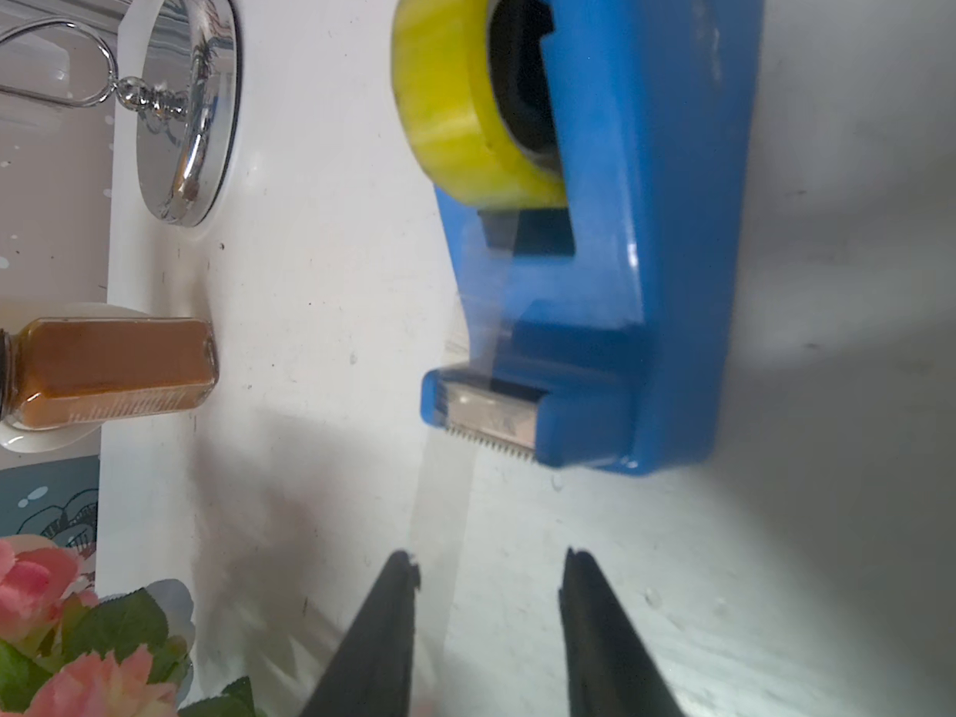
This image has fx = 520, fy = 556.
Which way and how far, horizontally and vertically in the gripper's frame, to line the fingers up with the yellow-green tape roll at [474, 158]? Left: 0.003 m and up: 0.067 m
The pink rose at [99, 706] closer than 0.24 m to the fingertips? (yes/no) Yes
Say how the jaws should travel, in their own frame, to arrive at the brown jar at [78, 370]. Left: 0.208 m, down: 0.065 m and forward: 0.150 m
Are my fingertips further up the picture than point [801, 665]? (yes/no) Yes
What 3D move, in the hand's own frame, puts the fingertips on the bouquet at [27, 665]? Left: 0.197 m, down: 0.146 m and forward: 0.064 m
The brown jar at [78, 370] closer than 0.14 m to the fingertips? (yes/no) No
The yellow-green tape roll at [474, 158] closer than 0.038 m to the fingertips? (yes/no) No
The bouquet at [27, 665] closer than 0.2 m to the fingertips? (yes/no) No
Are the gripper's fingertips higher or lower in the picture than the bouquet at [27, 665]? Higher
